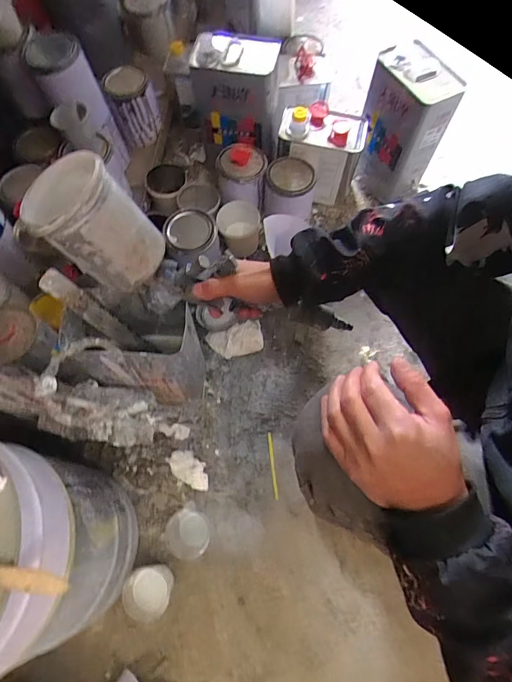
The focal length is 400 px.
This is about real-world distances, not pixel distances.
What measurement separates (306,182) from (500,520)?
2.218 feet

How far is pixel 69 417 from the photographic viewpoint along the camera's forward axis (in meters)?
0.40

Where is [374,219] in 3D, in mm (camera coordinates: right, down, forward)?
(137, -140, 456)

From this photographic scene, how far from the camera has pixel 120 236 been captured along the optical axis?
0.39 metres

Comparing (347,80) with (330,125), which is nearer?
(330,125)

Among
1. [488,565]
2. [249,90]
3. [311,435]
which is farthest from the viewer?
[249,90]

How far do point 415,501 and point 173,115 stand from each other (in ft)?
3.28

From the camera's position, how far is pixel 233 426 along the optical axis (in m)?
0.75

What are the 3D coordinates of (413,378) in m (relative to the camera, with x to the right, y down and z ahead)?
(0.126, 0.030, 0.315)

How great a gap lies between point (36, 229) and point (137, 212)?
0.318 feet

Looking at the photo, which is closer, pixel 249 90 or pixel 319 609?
pixel 319 609

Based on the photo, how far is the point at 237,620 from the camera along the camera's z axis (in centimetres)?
63.4

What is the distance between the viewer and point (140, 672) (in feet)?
2.00

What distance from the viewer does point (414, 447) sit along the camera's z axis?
0.28 metres

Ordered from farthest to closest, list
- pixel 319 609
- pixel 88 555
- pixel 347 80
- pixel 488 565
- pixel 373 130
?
pixel 347 80
pixel 373 130
pixel 319 609
pixel 88 555
pixel 488 565

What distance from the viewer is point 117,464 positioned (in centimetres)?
72.5

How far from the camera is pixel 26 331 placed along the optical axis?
1.989 ft

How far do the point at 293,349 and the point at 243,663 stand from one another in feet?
1.74

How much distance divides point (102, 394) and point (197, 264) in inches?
11.08

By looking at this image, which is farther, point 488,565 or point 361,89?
point 361,89

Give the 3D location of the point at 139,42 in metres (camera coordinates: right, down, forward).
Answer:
(-0.323, -0.829, 1.094)

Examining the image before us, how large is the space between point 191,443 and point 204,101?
0.67 m

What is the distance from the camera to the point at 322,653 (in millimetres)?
617
